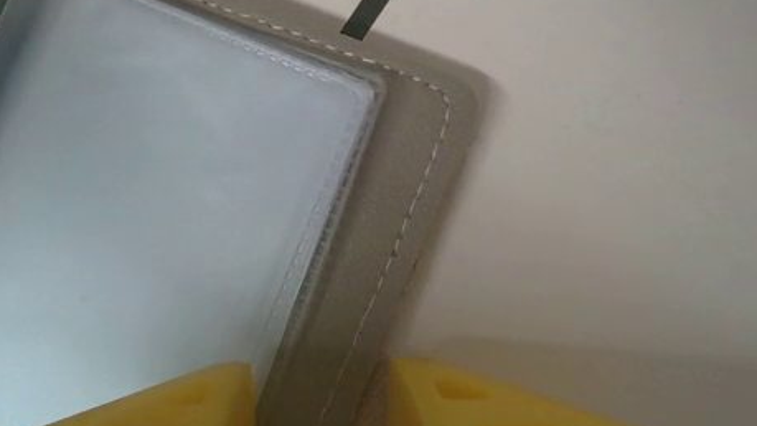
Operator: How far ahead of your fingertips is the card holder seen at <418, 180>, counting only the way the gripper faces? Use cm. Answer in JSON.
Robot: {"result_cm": 1.6}
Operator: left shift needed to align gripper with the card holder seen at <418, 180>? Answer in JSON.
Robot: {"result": false}
